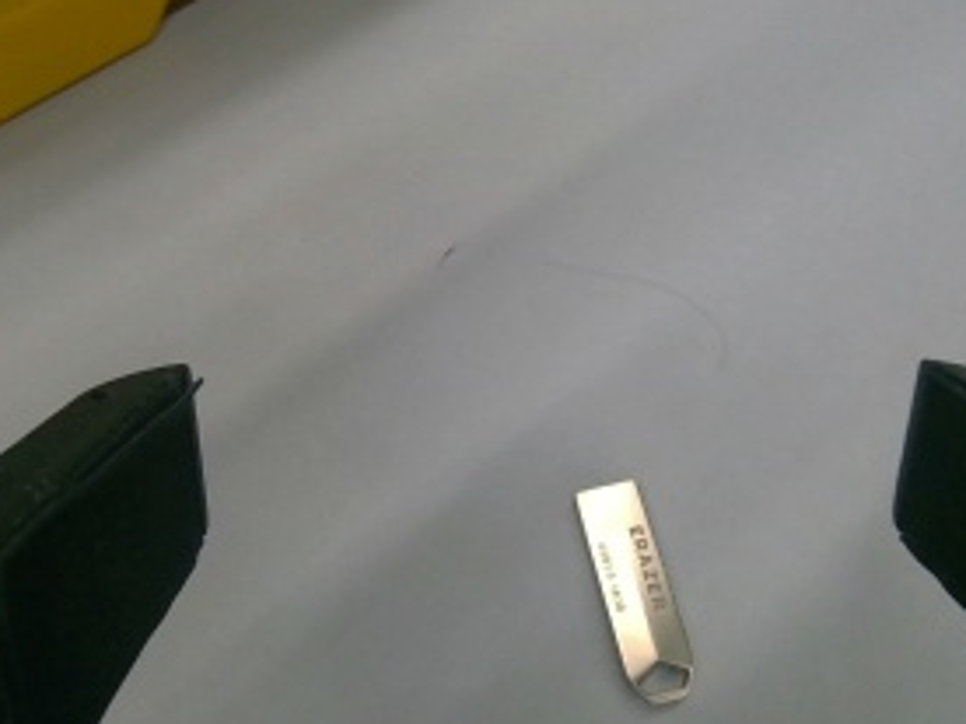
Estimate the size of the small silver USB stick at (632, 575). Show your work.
Actual size: about 3.8 cm
Endpoints: (607, 487), (668, 702)
Size in the image = sqrt((668 - 607)^2 + (702 - 487)^2) = 223 px
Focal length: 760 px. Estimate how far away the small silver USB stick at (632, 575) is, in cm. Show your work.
Distance = focal length * actual size / size in the image = 760 * 3.8 / 223 = 13.0 cm
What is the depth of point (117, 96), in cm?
19.8
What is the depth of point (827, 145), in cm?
18.2
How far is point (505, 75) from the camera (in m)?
0.196
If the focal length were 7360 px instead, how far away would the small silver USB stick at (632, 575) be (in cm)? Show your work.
Distance = focal length * actual size / size in the image = 7360 * 3.8 / 223 = 125.4 cm
